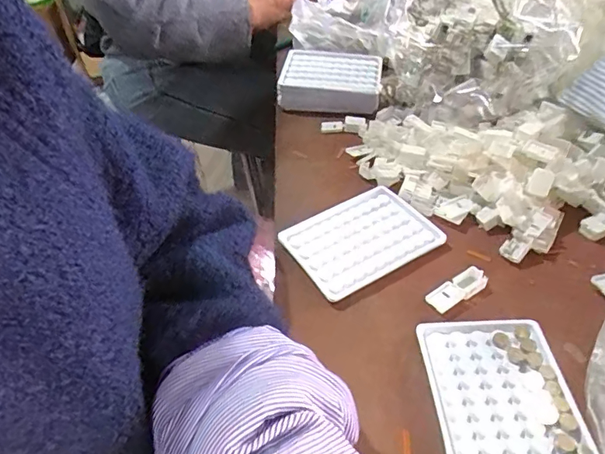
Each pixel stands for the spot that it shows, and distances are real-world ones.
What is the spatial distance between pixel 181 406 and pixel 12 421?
0.261ft

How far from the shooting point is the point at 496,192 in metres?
0.45

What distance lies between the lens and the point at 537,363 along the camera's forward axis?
33.9 cm

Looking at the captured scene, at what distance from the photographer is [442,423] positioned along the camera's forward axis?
1.025ft

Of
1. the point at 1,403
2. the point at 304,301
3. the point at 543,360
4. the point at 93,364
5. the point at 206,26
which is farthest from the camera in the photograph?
the point at 206,26

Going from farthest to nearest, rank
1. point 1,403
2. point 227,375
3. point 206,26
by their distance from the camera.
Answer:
1. point 206,26
2. point 227,375
3. point 1,403

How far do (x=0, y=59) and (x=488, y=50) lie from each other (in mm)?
456

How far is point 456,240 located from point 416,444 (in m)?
0.20

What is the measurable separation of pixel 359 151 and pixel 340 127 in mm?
64

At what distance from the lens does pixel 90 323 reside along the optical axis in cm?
22.5

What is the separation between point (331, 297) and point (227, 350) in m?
0.14

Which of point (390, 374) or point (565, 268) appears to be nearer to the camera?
point (390, 374)

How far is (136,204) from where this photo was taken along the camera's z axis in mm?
303

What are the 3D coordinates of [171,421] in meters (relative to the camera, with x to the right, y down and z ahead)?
(-0.071, 0.106, 0.253)

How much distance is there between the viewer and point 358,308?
38.7 cm

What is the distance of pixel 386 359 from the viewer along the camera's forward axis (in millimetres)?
356

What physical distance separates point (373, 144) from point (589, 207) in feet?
0.77

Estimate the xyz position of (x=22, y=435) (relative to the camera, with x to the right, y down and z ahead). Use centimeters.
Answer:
(-12.6, 9.4, 21.0)

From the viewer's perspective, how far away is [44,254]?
209mm

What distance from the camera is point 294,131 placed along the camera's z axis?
2.001ft

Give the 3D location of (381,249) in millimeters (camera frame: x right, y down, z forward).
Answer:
(74, 21, 433)

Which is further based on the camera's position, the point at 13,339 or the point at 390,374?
the point at 390,374
